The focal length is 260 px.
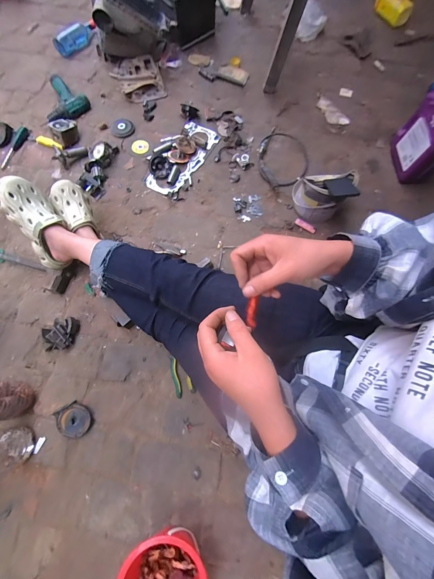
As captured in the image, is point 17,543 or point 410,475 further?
point 17,543

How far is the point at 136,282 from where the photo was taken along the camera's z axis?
0.612 meters

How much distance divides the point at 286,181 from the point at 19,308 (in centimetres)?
98.5

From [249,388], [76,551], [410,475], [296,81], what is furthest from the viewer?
[296,81]

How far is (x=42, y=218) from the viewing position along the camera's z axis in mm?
674

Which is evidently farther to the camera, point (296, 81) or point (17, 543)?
point (296, 81)

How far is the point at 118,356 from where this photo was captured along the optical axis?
0.783 metres

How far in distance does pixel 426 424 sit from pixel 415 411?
1.4 cm

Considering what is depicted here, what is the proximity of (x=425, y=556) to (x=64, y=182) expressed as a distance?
92.0 cm

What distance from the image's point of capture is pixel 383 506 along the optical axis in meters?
0.186

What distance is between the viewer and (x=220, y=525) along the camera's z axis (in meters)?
0.658

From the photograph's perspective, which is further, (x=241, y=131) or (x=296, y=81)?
(x=296, y=81)

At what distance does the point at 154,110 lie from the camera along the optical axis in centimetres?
101.0

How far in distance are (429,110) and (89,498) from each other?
1503 millimetres

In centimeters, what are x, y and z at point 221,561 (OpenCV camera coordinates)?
(1.1, 66.4, 64.2)

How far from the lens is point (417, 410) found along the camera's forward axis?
0.207 metres

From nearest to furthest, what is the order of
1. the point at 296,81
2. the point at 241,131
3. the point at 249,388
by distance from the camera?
1. the point at 249,388
2. the point at 241,131
3. the point at 296,81

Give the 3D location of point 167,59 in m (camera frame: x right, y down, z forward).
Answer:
(-0.189, -0.877, 1.004)

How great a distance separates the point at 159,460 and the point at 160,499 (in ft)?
0.290

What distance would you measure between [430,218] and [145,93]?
3.511 ft

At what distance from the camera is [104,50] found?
97.7 cm

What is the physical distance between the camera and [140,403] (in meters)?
0.749

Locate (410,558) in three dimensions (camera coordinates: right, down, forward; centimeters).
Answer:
(11.7, 16.2, 15.9)
